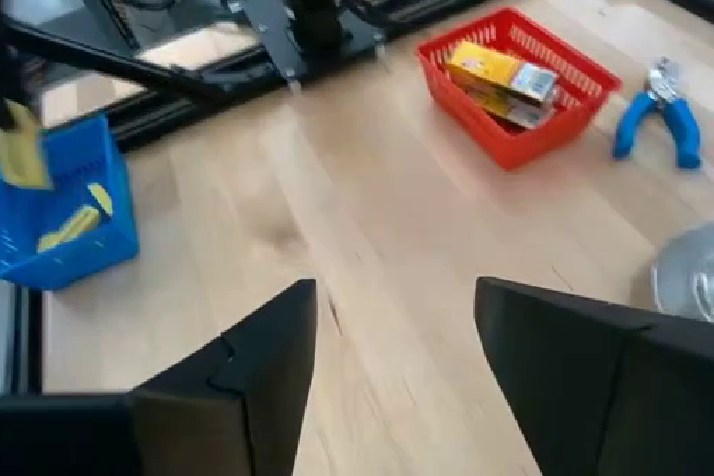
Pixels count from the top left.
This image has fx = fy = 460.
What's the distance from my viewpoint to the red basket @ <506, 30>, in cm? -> approximately 45.7 centimeters
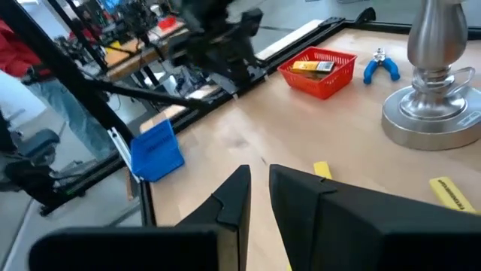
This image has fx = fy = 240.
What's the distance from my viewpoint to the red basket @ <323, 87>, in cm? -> approximately 51.2 centimeters
